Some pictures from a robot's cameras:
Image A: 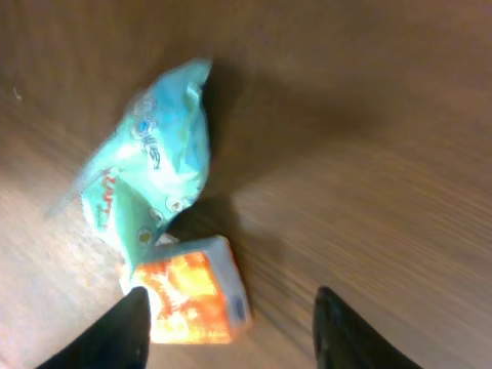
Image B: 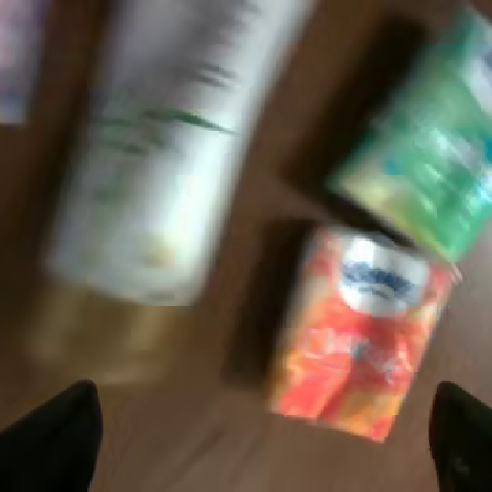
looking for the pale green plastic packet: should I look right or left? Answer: Right.
